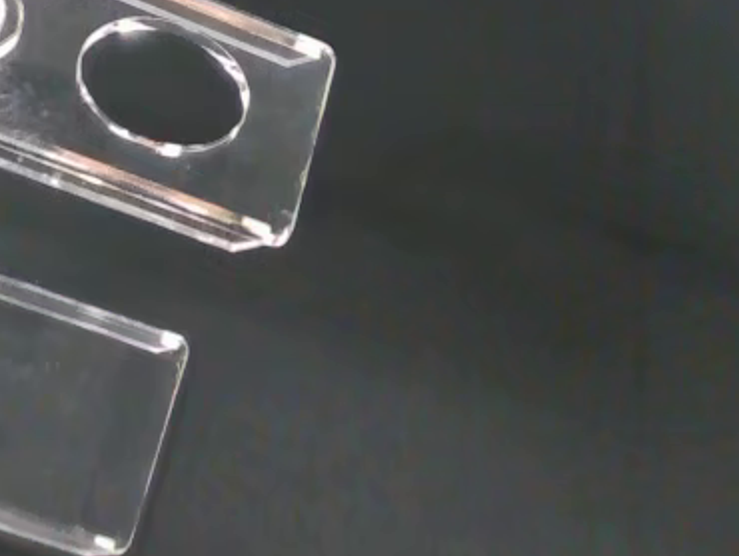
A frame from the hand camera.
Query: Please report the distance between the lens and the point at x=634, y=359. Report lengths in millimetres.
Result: 586 millimetres
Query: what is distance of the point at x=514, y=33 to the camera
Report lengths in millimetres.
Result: 692 millimetres
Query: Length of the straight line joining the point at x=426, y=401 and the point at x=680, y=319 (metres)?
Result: 0.157 metres
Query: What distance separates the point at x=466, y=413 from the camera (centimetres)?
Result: 53.2 centimetres
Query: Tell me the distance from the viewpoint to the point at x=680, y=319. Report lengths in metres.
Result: 0.612 metres
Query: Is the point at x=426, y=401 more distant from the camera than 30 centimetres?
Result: Yes
